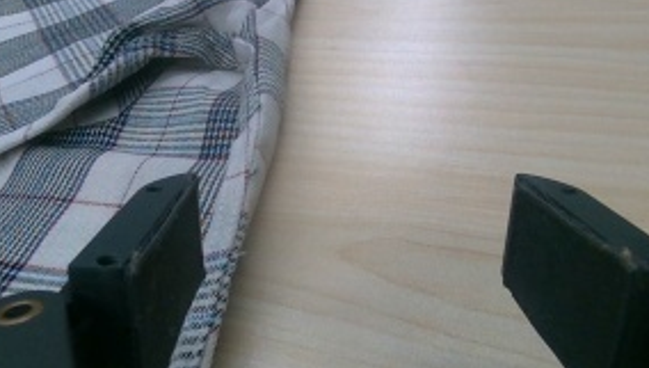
Q1. Given the point at column 556, row 222 and the point at column 332, row 364, return the one farther from the camera. Format: JSON
A1. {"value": "point at column 332, row 364"}

Q2. Which one is more distant from the lens: the shirt at column 181, row 88 or the point at column 161, row 302? Format: JSON
A2. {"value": "shirt at column 181, row 88"}

Q3. How far from the camera would you say the point at column 487, row 145 is in cm? Format: JSON
A3. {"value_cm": 17.9}

Q4. Depth reading at the point at column 129, row 348 in cm? Format: JSON
A4. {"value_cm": 6.7}

Q5. i need the depth for the point at column 350, row 218
In cm, please. Format: JSON
A5. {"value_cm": 16.1}

